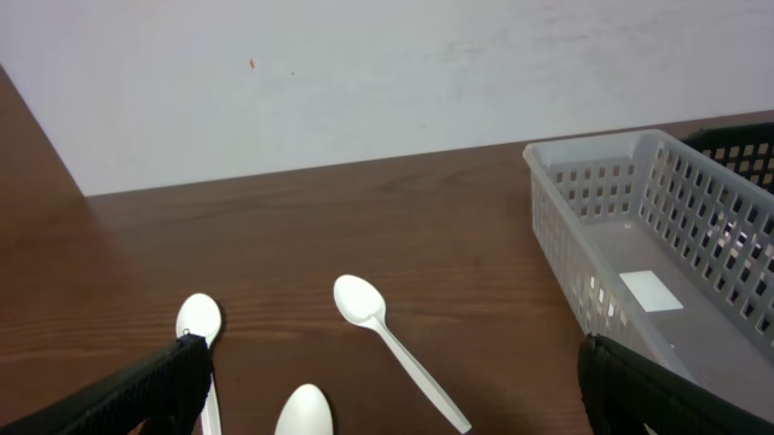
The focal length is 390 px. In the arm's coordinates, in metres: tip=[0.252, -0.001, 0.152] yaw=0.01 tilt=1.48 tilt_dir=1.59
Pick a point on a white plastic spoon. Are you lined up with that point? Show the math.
White plastic spoon: at (312, 409)
Where the gripper would land, going straight down: below the image
Offset right in the image ≈ -0.070 m
Offset up in the image ≈ 0.092 m
Image right, in the arm's axes = (cos(yaw), sin(yaw)) = (cos(0.01), sin(0.01)) = (1.000, 0.010)
Image up, in the arm's axes = (-sin(yaw), cos(yaw)) = (-0.010, 1.000)
Move = offset right × image right + offset up × image up = -0.070 × (1.000, 0.010) + 0.092 × (-0.010, 1.000) = (-0.071, 0.091) m
New position = tip + move = (0.252, -0.001) + (-0.071, 0.091) = (0.181, 0.090) m
Length of the move = √((-0.071)² + 0.091²) = 0.115 m
Lined up (within 0.02 m)? 0.115 ≥ 0.02, so no
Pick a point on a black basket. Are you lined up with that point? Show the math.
Black basket: at (738, 145)
Where the gripper would land, going straight down: below the image
Offset right in the image ≈ 0.304 m
Offset up in the image ≈ 0.265 m
Image right, in the arm's axes = (cos(yaw), sin(yaw)) = (cos(0.01), sin(0.01)) = (1.000, 0.010)
Image up, in the arm's axes = (-sin(yaw), cos(yaw)) = (-0.010, 1.000)
Move = offset right × image right + offset up × image up = 0.304 × (1.000, 0.010) + 0.265 × (-0.010, 1.000) = (0.301, 0.268) m
New position = tip + move = (0.252, -0.001) + (0.301, 0.268) = (0.553, 0.267) m
Length of the move = √(0.301² + 0.268²) = 0.403 m
Lined up (within 0.02 m)? 0.403 ≥ 0.02, so no
